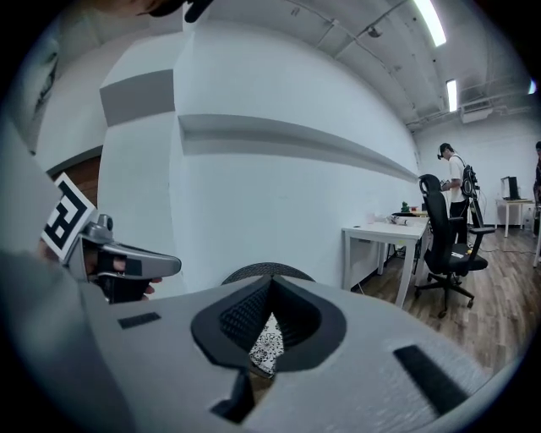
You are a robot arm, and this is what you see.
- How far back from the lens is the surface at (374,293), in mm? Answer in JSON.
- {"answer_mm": 994}
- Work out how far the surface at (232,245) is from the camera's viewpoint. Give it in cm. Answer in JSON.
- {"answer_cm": 71}
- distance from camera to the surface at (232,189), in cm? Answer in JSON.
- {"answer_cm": 72}
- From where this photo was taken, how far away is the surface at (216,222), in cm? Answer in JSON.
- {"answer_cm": 68}
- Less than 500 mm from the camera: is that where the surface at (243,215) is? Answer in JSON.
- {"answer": false}
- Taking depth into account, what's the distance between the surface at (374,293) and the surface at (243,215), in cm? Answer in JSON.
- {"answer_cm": 152}
